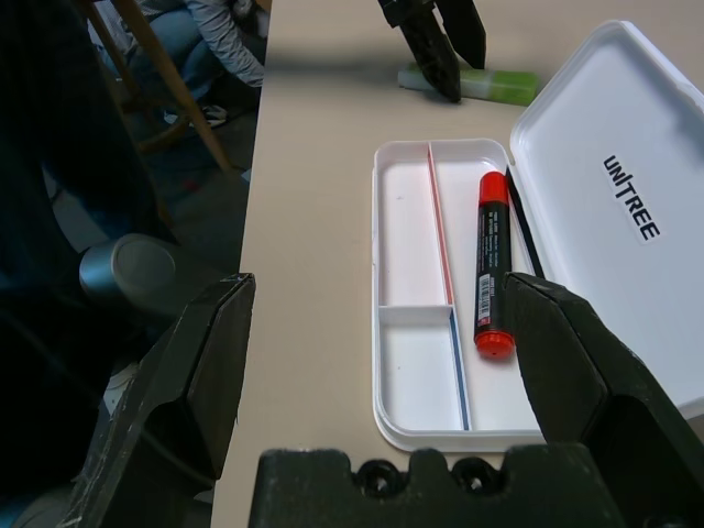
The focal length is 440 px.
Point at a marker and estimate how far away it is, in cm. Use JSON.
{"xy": [495, 343], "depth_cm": 19.5}
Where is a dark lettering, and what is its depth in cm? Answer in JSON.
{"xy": [651, 230], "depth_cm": 17.8}
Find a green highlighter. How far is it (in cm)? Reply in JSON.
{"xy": [499, 87], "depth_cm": 34.0}
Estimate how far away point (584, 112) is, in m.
0.24
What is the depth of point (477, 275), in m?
0.22
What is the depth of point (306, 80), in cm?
38.7
